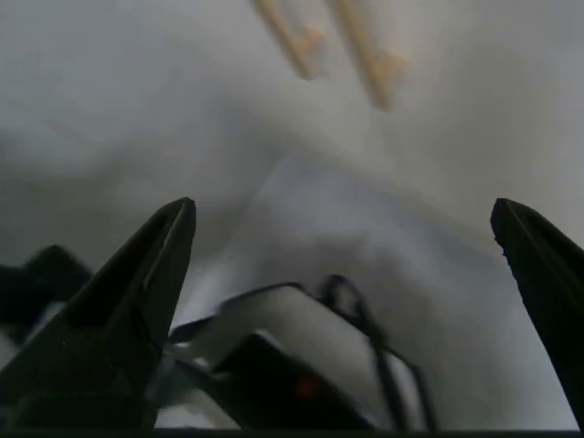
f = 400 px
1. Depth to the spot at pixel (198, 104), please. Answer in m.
0.814 m
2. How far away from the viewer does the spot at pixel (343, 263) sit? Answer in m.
0.894 m
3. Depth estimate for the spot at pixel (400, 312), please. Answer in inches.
31.7 in
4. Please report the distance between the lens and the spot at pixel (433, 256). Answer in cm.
81.4 cm
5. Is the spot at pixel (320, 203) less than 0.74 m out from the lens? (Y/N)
N
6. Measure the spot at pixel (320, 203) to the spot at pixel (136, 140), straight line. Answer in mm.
425 mm
